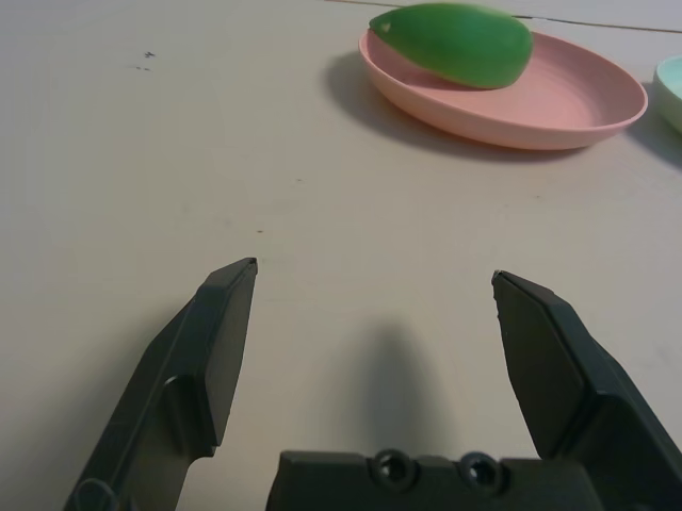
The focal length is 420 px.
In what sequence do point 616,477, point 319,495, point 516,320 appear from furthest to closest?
point 516,320
point 616,477
point 319,495

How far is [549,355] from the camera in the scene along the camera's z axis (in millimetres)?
92

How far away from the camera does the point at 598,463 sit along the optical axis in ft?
0.262

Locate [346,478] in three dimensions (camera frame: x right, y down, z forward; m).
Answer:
(0.001, 0.030, 0.057)

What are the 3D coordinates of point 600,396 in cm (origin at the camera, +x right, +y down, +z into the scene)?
(4.7, 2.5, 7.6)

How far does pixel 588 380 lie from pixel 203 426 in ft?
0.246

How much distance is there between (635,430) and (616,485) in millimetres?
12

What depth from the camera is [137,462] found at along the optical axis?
0.210 feet

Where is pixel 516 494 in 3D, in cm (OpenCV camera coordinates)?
(2.3, 3.1, 5.5)

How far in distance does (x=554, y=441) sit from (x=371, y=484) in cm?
5.2

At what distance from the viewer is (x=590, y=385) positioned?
0.255 ft

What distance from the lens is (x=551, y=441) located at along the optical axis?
8.9 cm

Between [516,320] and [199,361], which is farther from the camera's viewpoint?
[516,320]

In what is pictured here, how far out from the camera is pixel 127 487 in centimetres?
6.1

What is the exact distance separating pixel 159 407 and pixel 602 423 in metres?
0.080

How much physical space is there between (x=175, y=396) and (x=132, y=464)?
1.6 centimetres

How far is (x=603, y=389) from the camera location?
0.077 metres

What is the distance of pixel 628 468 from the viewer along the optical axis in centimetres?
7.3

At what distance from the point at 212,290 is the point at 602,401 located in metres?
0.083

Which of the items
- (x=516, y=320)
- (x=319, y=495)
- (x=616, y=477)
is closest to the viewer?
(x=319, y=495)

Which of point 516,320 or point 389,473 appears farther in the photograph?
point 516,320

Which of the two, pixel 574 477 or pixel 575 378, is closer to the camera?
pixel 574 477

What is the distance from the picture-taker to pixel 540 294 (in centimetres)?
10.3
